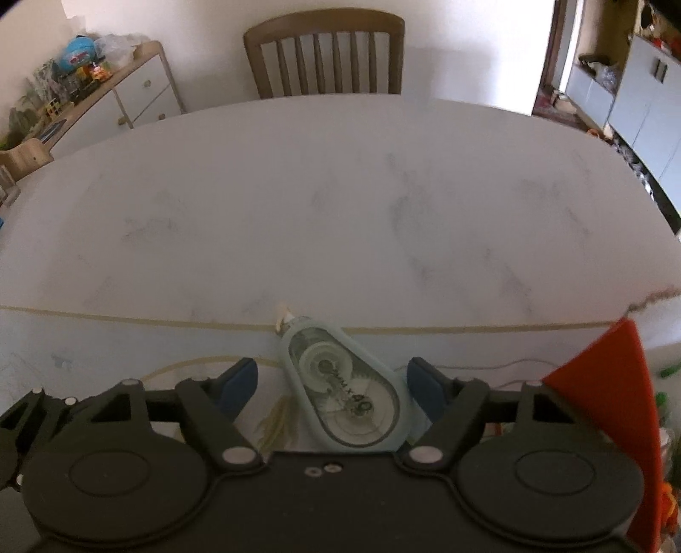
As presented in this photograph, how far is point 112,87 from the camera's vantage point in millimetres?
555

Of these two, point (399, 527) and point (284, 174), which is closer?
point (399, 527)

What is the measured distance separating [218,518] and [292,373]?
0.379 feet

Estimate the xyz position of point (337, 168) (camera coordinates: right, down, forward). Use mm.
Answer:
(2, -103, 253)

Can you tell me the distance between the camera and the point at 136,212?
25.6 cm

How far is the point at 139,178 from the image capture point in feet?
0.94

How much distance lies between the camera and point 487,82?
82.3 cm

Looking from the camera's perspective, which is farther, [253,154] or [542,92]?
[542,92]

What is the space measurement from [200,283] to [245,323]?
0.05 m

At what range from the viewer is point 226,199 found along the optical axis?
0.25 metres

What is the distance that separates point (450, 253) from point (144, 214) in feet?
0.86

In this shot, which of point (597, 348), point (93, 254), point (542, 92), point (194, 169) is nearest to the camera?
point (597, 348)

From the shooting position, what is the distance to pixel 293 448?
0.15 metres

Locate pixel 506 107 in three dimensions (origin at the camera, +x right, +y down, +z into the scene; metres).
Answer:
(0.629, -0.667, 0.890)

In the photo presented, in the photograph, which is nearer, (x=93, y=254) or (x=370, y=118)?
(x=93, y=254)

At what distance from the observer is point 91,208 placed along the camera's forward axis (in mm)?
275

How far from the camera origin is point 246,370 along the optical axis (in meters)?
0.12

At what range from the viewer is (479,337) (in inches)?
6.63

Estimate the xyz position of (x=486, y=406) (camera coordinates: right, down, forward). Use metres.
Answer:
(0.043, 0.033, 0.078)

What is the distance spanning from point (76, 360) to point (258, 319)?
15.8 centimetres

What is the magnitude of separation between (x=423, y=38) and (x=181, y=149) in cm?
87.5

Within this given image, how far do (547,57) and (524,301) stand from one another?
3.06 meters

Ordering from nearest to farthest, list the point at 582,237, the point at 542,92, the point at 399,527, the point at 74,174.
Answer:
1. the point at 399,527
2. the point at 582,237
3. the point at 74,174
4. the point at 542,92
